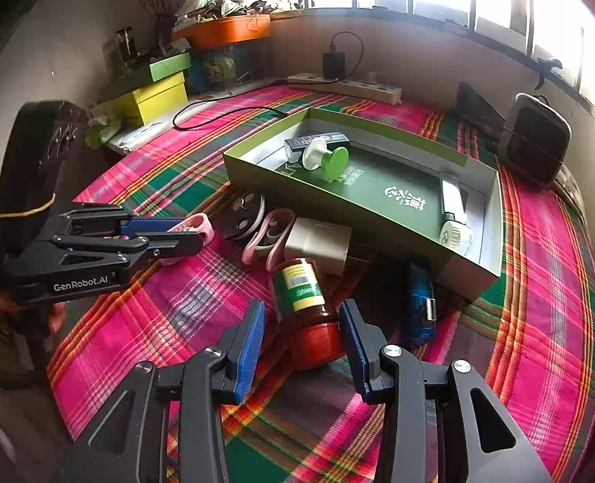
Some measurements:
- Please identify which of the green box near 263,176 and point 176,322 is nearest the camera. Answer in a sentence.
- For the green box near 263,176 versus point 176,322, closer to the camera is point 176,322.
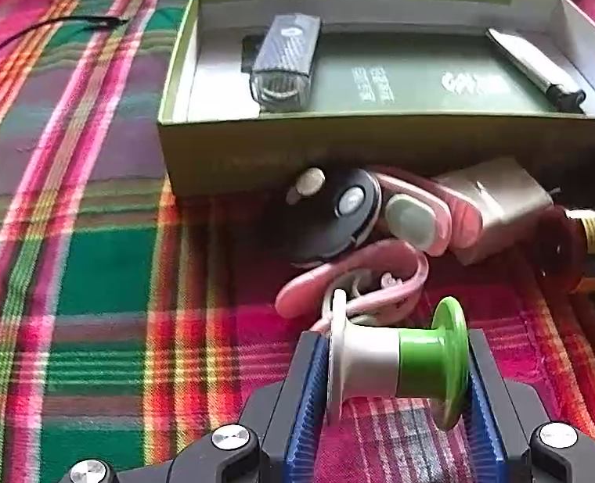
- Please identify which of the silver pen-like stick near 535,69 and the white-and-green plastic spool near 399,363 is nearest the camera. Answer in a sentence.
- For the silver pen-like stick near 535,69 versus the white-and-green plastic spool near 399,363, closer to the camera is the white-and-green plastic spool.
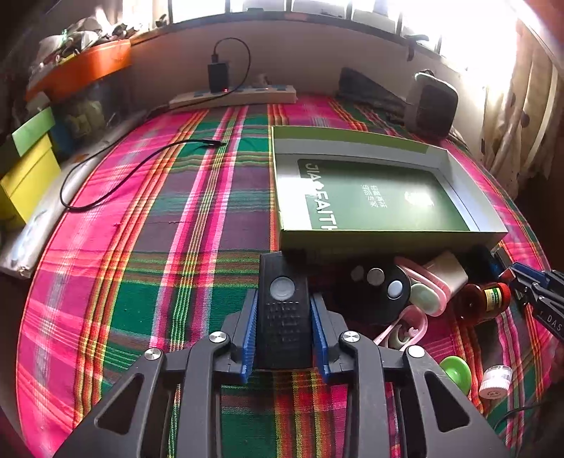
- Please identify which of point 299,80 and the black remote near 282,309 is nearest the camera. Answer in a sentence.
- For point 299,80 versus the black remote near 282,309, closer to the camera is the black remote near 282,309.
